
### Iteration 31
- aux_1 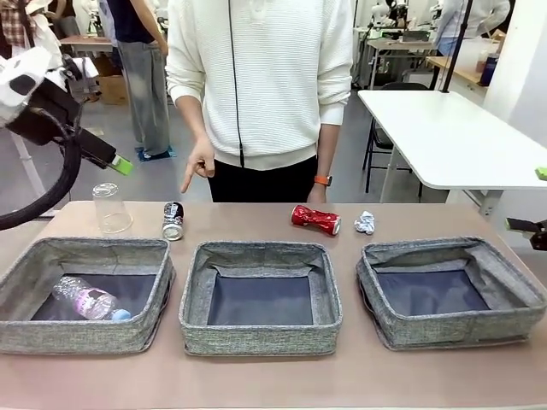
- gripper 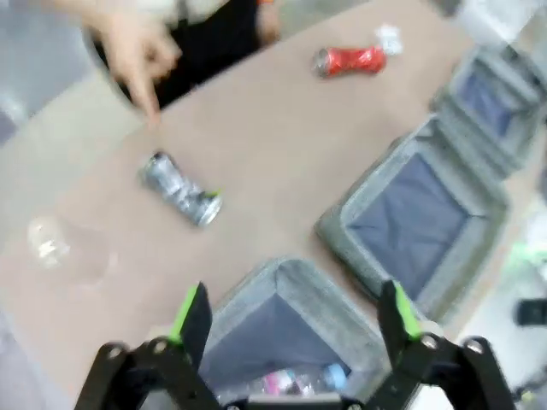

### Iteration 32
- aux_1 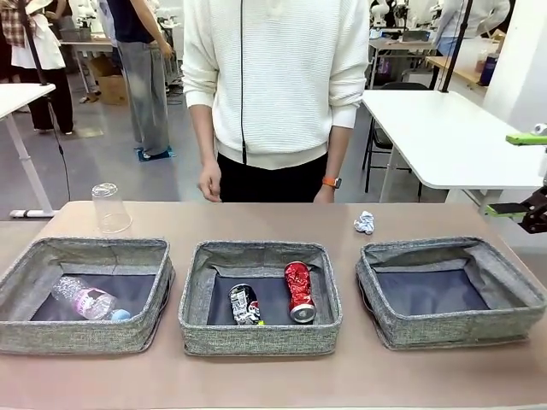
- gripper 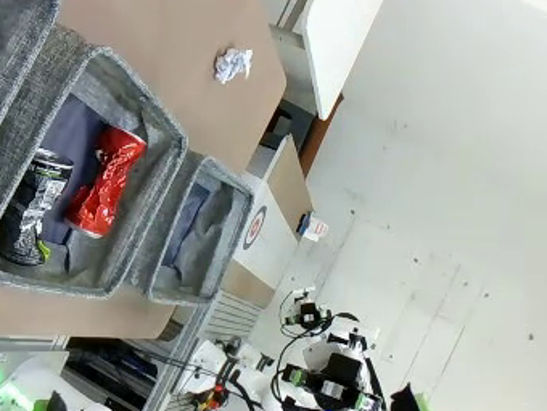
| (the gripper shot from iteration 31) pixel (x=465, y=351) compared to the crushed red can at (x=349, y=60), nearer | pixel (x=465, y=351) |
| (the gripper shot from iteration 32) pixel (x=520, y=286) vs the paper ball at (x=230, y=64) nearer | the paper ball at (x=230, y=64) |
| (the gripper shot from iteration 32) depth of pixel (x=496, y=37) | 2445 mm |
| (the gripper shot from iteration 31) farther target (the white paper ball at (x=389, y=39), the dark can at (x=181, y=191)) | the white paper ball |
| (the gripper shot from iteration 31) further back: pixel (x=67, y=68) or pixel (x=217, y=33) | pixel (x=67, y=68) |
